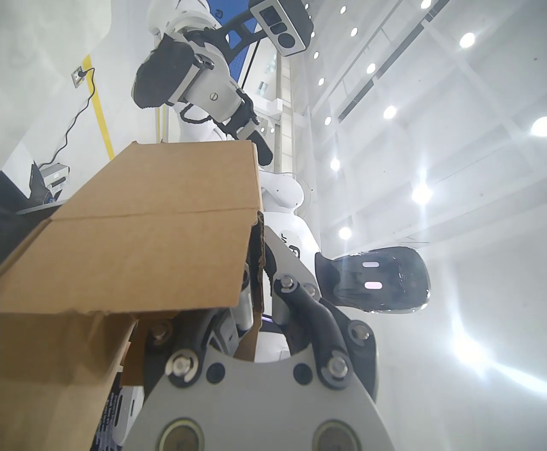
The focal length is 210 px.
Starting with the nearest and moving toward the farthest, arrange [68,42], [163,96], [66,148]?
[163,96]
[68,42]
[66,148]

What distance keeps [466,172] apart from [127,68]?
16.199 feet

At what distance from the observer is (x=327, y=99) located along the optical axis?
552.1 cm

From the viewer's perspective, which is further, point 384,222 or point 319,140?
point 319,140

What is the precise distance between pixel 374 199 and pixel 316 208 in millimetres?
1458

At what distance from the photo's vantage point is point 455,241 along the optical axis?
3.166m

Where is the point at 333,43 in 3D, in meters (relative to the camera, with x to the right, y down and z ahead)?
(2.015, -5.153, 5.371)

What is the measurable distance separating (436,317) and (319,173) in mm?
4023

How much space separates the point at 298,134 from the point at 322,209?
2.507 m

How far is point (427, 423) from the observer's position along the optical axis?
105.58 inches

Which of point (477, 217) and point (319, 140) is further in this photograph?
point (319, 140)

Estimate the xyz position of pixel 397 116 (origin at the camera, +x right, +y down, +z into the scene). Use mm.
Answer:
(2865, -2366, 4133)

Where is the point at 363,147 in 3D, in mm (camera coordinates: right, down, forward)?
(2359, -1892, 4625)

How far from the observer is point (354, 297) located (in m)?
0.502

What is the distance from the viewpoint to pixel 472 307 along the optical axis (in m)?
2.732

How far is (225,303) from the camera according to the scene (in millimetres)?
58

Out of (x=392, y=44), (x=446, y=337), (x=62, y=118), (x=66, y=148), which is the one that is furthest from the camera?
(x=392, y=44)

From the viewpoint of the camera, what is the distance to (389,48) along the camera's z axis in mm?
4098

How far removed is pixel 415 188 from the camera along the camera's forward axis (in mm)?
3822

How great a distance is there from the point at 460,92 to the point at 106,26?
516.2cm

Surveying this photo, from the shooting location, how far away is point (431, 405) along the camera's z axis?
2757mm

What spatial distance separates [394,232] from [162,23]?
186.85 inches

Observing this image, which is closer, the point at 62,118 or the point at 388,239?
the point at 62,118
